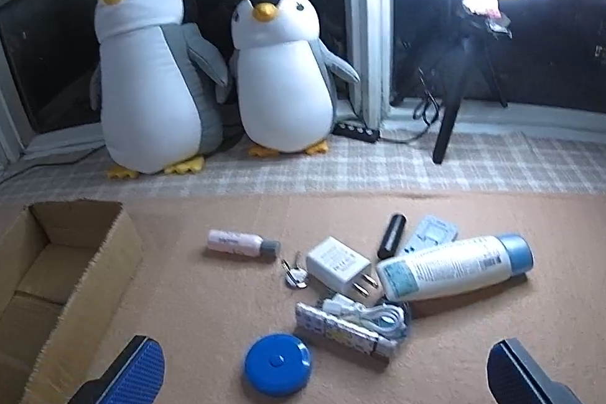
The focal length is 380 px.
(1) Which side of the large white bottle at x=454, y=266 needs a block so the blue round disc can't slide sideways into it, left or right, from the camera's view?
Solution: left
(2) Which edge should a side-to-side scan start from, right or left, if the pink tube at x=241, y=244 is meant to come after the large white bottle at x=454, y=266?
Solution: right
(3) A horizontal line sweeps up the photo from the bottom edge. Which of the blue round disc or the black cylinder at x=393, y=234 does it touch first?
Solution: the blue round disc
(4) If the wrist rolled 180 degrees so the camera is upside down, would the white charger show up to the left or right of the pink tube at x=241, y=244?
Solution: left
